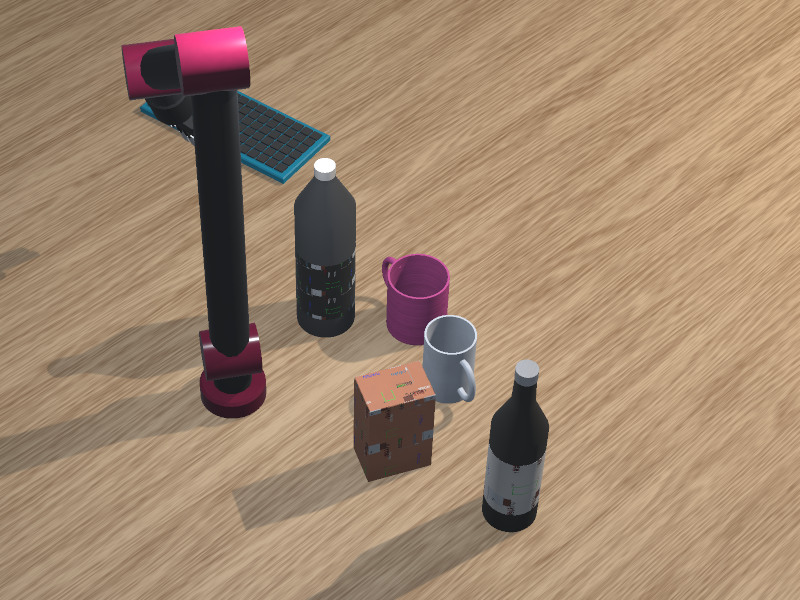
Ranking the spot at (205, 79) and the box at (393, 420) by depth, the farther comes out as the box at (393, 420).
In this photo, of the spot at (193, 63) and the mug at (410, 284), the more distant one is the mug at (410, 284).
The distance between the camera and the bottle at (325, 253) comes out to 2.44 m.
